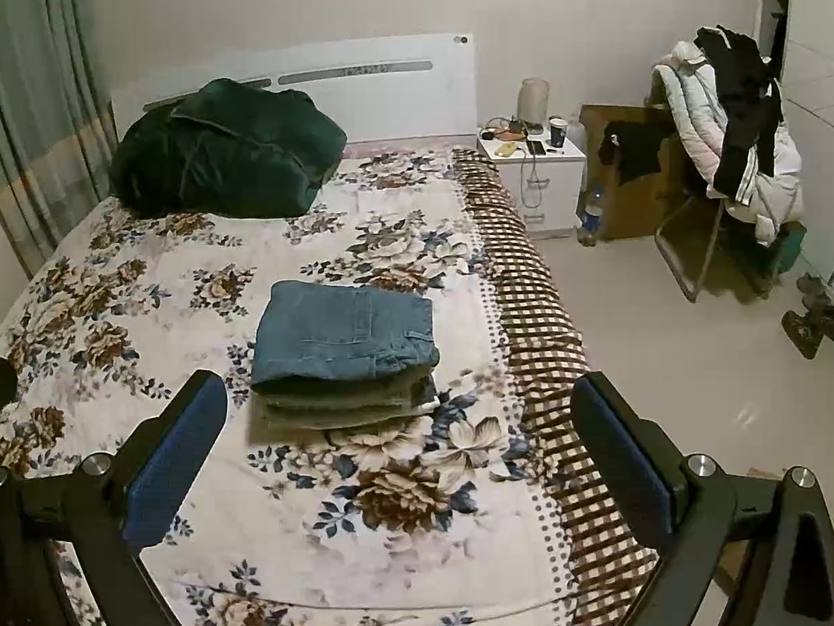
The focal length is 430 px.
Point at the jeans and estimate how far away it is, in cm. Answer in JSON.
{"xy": [318, 334], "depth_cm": 78.2}
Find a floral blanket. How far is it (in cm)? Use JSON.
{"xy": [148, 303], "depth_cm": 100.1}
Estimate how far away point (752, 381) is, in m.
1.146
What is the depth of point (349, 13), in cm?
165.5
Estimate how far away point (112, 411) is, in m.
0.716
